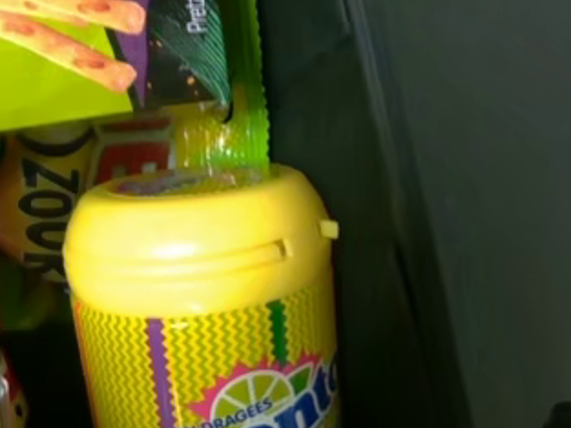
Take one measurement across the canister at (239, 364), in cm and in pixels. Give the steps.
Physical size: about 5.3 cm
Opposite edges: (82, 366), (335, 363)
Size in pixels = sqrt((335 - 82)^2 + (366 - 363)^2) = 253 px
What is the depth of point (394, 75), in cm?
11.4
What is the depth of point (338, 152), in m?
0.125
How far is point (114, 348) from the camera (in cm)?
11.3
